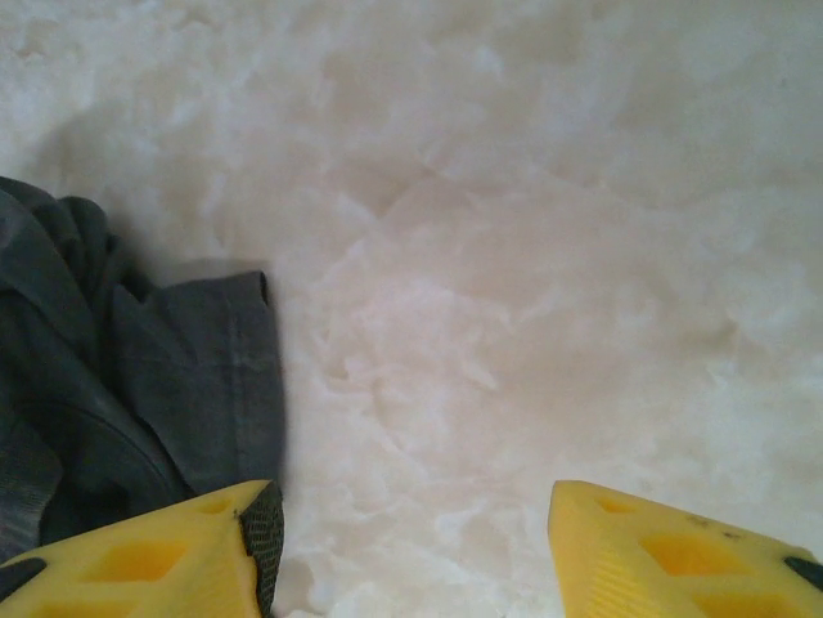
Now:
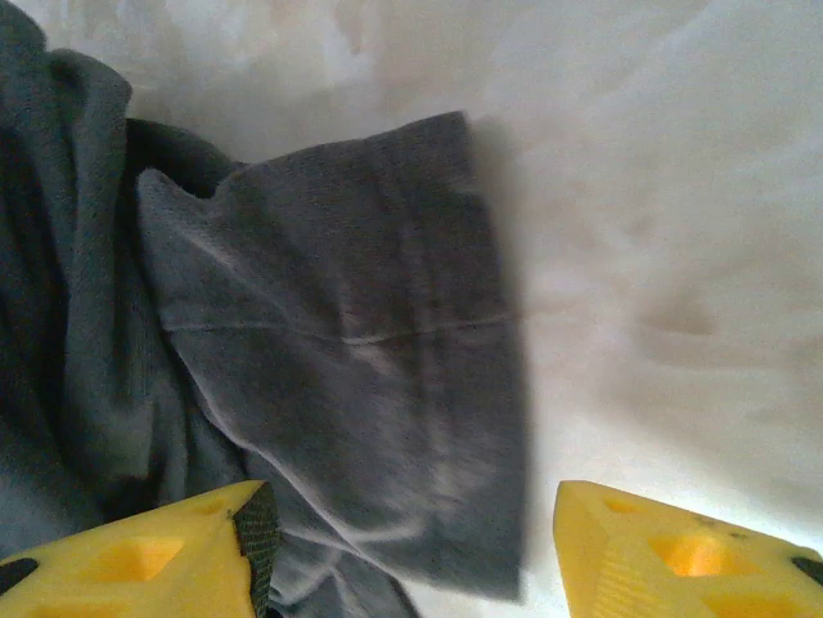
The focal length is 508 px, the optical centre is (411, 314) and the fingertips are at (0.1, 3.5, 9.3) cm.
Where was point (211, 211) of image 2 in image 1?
[144, 307]
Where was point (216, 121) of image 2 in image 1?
[148, 265]
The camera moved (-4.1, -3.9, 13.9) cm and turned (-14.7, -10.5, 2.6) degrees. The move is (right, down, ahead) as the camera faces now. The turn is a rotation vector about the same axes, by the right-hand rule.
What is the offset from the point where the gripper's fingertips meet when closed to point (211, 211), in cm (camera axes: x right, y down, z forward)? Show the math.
Match in image 1: (144, 307)
Lens distortion: too large to triangulate
Depth by eye: about 12.1 cm
Right of the camera = (x - centre x) * depth / focal length = (211 - 411) * 12.1 / 508 = -4.8 cm
Down from the camera = (y - centre y) * depth / focal length = (211 - 314) * 12.1 / 508 = -2.5 cm
From the fingertips = (right, down, depth) - fingertips = (-4.8, -2.5, 12.1) - (0.1, 3.5, 9.3) = (-4.9, -6.0, 2.8) cm
Between the fingers? no
